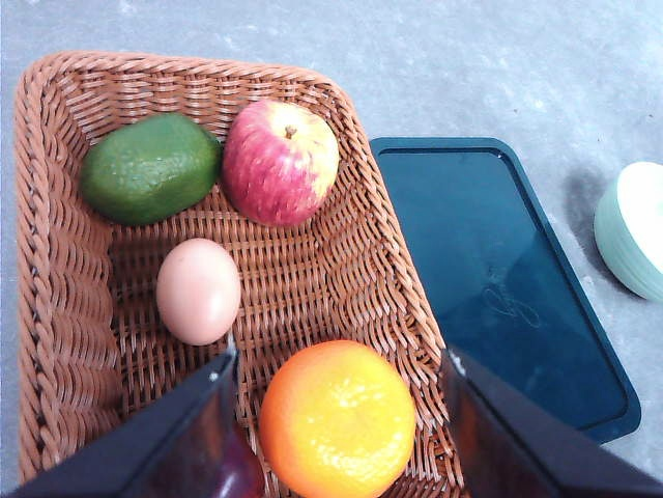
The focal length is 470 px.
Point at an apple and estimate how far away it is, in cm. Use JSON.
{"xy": [281, 160], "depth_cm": 26.7}
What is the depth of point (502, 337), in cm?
35.5
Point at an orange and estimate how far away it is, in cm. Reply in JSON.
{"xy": [339, 418], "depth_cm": 21.8}
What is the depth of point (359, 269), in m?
0.299
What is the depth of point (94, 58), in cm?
27.5
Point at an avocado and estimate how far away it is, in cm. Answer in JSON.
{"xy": [150, 167], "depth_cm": 25.5}
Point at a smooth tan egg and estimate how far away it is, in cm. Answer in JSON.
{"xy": [198, 292], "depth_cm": 24.4}
